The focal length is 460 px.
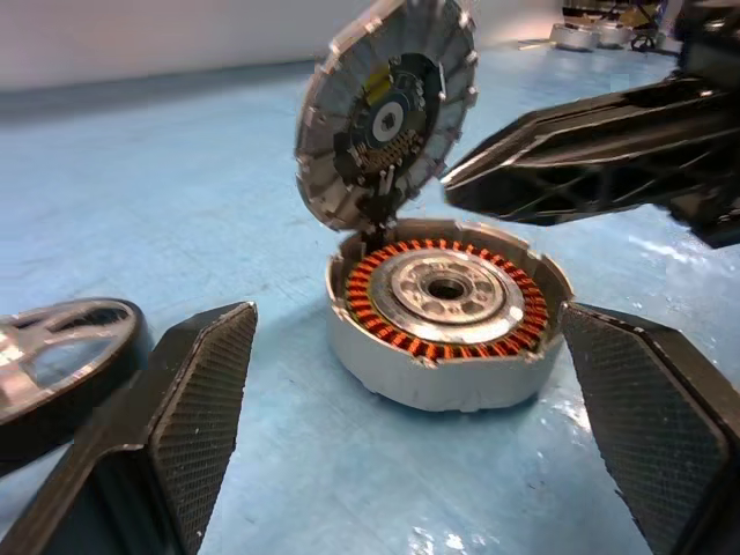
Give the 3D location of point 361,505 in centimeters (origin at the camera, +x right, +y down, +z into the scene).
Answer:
(-0.3, 7.0, 14.2)

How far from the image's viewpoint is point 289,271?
9.62 inches

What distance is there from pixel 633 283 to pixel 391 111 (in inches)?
6.94

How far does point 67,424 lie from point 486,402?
0.130 m

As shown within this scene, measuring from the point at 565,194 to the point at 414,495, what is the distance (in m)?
0.103

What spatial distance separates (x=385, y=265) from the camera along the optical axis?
0.618ft

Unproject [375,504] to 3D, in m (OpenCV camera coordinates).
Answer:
(0.002, 0.069, 0.142)

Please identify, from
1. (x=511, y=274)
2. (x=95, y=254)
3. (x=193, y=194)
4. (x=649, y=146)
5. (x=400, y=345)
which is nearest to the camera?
(x=649, y=146)

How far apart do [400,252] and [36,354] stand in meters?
0.137

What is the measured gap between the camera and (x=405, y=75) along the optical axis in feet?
0.551

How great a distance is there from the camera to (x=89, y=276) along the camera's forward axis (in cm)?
23.9

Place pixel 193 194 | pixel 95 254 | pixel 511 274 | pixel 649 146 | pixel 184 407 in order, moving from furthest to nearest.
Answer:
1. pixel 193 194
2. pixel 95 254
3. pixel 511 274
4. pixel 649 146
5. pixel 184 407

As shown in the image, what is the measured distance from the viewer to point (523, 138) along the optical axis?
0.128 metres

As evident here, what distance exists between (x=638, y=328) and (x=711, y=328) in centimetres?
19.6

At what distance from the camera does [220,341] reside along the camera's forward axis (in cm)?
8.4

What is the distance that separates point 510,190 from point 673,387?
75mm

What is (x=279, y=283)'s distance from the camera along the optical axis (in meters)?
0.235

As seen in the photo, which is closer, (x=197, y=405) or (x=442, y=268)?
(x=197, y=405)

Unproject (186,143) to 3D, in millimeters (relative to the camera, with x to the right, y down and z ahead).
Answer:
(-163, -124, 405)

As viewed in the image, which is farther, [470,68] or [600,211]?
[470,68]

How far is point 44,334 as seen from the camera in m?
0.155

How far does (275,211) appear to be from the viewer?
302mm

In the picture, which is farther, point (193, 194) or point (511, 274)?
point (193, 194)
